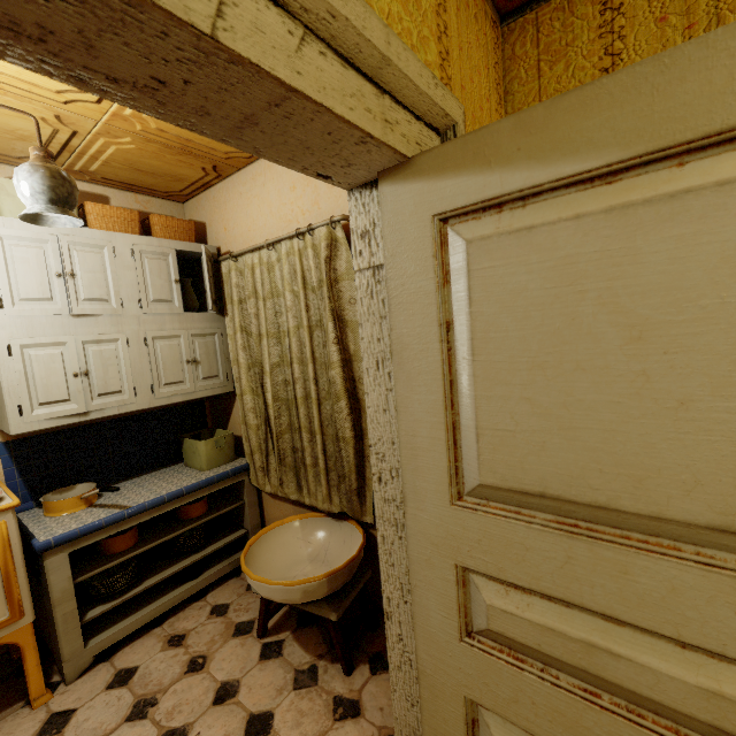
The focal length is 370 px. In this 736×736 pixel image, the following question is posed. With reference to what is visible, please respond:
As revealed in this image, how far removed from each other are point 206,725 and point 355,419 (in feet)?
5.11

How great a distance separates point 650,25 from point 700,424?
4.62ft

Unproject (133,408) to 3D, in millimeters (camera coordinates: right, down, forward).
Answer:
(-1494, 261, 2350)

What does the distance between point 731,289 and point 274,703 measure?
2.34 metres

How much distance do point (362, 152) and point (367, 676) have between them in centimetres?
229

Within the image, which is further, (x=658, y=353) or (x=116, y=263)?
(x=116, y=263)

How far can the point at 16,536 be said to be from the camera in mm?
1801

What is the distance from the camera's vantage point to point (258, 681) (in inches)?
74.3

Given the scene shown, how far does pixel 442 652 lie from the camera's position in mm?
984

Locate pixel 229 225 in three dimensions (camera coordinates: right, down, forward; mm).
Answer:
(-1029, -1055, 2732)

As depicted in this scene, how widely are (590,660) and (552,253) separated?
828 mm

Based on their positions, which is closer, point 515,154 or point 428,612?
point 515,154

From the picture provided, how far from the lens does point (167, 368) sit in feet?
8.20

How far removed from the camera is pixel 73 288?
6.81ft

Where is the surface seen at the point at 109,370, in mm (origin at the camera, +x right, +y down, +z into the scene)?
(-1566, 17, 2232)

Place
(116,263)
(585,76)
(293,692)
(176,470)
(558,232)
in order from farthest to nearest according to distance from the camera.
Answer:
(176,470)
(116,263)
(293,692)
(585,76)
(558,232)

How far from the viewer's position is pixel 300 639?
2123mm

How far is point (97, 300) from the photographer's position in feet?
7.17

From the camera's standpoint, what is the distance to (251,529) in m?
2.85

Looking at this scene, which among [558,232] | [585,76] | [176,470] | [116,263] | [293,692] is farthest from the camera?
[176,470]

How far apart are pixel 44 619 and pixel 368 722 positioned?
6.29 ft

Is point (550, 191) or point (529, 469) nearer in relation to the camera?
point (550, 191)

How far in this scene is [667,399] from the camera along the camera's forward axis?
0.62m
